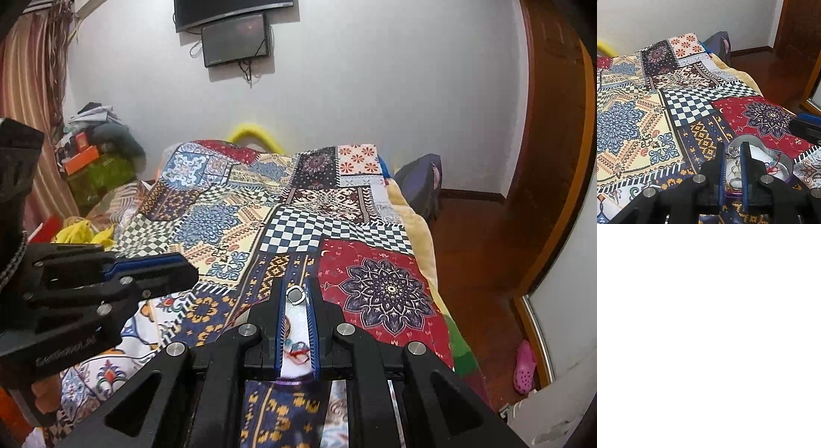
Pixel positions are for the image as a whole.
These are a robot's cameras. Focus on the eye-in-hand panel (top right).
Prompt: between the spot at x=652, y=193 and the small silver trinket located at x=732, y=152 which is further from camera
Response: small silver trinket located at x=732, y=152

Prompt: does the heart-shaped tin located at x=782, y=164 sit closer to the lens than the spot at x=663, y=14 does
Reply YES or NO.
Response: YES

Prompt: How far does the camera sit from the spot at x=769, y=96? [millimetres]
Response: 1357

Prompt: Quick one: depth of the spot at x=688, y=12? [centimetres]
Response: 122.0

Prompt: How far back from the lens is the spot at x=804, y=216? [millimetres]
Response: 56

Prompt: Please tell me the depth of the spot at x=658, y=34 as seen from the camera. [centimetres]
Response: 122.8

